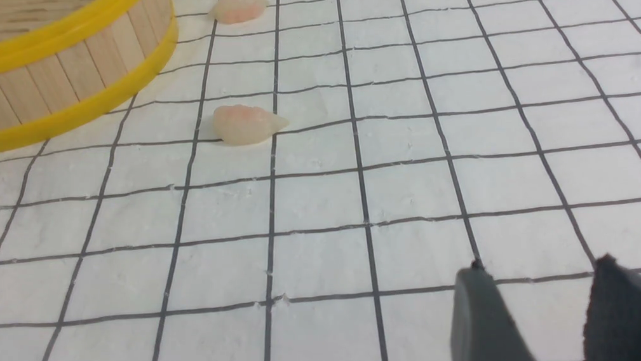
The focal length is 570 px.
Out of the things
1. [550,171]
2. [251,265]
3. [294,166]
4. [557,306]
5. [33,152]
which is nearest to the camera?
[557,306]

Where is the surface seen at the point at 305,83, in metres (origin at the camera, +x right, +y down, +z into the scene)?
(-0.010, -0.064, 0.378)

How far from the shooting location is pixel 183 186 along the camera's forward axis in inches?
12.61

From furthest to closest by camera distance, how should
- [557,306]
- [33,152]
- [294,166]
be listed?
[33,152]
[294,166]
[557,306]

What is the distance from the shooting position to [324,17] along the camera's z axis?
1.441ft

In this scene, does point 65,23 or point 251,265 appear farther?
point 65,23

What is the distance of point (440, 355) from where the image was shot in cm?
23.3

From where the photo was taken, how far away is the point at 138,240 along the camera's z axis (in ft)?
0.970

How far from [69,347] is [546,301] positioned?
20.7 centimetres

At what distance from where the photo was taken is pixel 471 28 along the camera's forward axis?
403 millimetres

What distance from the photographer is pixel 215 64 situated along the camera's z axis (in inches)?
16.06

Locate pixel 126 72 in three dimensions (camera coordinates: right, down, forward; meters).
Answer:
(-0.127, -0.071, 0.376)

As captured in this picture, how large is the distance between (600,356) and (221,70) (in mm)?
337

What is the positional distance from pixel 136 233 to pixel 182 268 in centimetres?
3.8

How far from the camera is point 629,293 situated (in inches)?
3.80

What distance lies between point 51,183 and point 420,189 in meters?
0.211

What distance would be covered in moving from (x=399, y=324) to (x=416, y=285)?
21 millimetres

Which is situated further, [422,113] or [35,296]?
[422,113]

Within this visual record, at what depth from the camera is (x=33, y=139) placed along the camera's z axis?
36.3cm

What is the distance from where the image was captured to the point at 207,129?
0.357m

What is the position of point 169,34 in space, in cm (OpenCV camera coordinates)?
(-10.8, -10.5, 41.1)

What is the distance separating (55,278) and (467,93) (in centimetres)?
25.1

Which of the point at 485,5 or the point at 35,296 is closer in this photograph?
the point at 35,296
